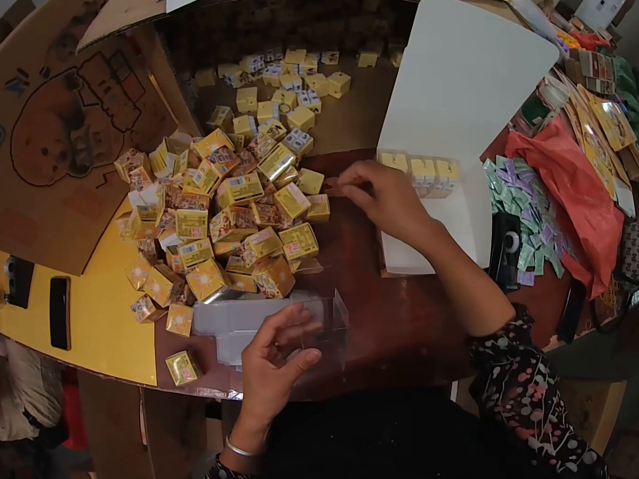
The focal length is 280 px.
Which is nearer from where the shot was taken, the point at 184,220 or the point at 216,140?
the point at 184,220

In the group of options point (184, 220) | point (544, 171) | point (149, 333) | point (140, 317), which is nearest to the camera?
point (184, 220)

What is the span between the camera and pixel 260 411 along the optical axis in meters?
0.272

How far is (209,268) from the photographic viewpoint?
0.371m

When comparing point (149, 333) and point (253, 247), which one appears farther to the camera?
point (149, 333)

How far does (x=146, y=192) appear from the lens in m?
0.418

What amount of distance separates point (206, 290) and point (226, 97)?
448mm

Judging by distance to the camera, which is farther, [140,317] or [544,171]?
[544,171]

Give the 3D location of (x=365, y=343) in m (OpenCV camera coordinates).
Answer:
(0.078, 0.174, 0.440)

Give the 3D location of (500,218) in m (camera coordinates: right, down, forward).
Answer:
(0.332, -0.038, 0.434)

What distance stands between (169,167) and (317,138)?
28.9 centimetres

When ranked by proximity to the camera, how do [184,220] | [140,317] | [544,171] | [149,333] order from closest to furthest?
1. [184,220]
2. [140,317]
3. [149,333]
4. [544,171]

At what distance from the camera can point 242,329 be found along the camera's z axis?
37.7 centimetres

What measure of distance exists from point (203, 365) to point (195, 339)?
4.7 centimetres

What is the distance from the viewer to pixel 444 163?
0.443 meters

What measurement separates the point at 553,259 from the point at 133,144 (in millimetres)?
929

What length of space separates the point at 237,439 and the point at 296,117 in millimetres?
535

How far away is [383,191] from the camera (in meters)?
0.332

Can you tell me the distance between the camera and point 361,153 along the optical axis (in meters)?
0.564

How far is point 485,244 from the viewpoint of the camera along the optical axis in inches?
17.49

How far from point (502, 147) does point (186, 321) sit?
2.538 feet

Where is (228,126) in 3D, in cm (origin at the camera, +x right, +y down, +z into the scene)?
(-17.7, -22.0, 49.2)

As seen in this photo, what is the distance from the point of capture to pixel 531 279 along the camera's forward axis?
474mm
